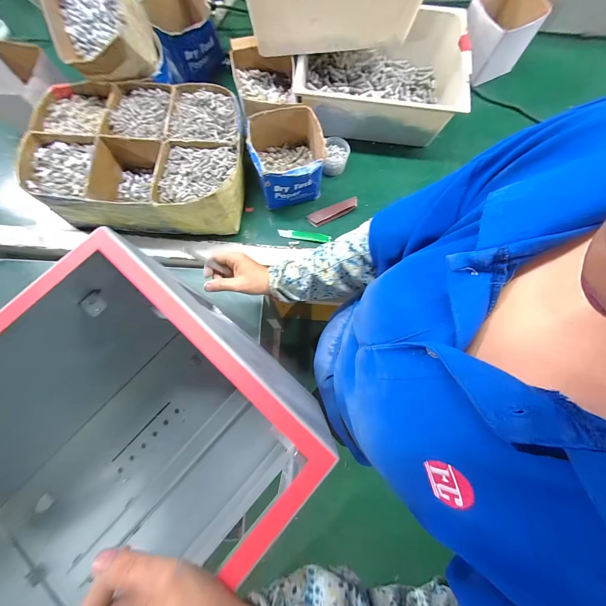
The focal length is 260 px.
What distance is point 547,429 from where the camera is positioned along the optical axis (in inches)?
4.91

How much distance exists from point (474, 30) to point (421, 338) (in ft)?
2.53

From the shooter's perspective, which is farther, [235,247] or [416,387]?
[235,247]

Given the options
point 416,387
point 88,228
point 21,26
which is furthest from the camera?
point 21,26

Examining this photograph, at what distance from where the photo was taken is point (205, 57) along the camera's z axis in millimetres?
627

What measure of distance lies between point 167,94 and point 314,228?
40.1 centimetres

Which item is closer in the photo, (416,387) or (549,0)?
(416,387)

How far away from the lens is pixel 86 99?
1.788 ft

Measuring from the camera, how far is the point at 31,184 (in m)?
0.48

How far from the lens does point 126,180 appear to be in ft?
1.83

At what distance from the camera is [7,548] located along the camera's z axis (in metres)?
0.45

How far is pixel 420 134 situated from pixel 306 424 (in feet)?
2.28

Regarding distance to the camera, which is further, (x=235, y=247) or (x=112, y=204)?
(x=235, y=247)

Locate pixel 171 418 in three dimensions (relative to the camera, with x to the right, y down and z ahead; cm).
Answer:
(-25.3, 22.2, 50.1)

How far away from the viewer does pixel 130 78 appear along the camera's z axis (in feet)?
1.75

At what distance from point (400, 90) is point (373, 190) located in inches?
8.80

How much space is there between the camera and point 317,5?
0.45 metres

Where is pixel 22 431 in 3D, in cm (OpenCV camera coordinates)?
(-43.3, 19.8, 40.3)

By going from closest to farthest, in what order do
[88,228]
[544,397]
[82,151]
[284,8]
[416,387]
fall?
1. [544,397]
2. [416,387]
3. [284,8]
4. [82,151]
5. [88,228]

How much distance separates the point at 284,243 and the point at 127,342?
1.195 feet

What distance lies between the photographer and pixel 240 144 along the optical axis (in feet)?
1.61

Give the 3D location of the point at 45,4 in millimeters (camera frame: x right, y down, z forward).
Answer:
(-470, -545, 476)

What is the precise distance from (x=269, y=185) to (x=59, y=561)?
2.508 feet
